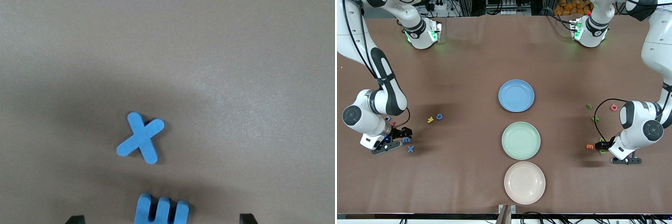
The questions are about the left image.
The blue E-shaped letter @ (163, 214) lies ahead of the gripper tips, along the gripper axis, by 0.02 m.
